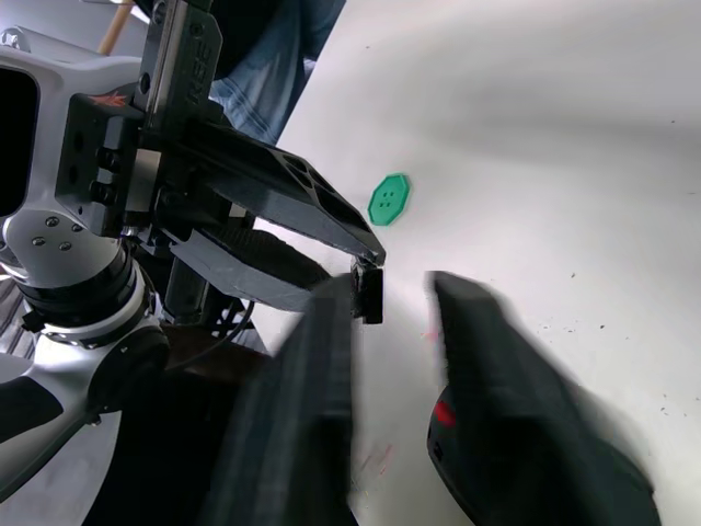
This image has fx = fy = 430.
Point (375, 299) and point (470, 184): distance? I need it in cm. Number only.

21.0

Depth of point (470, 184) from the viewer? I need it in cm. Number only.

29.1

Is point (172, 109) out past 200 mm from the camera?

No

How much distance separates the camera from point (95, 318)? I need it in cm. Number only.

26.3

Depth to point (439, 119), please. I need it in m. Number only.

0.346

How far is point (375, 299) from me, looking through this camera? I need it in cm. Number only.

10.5

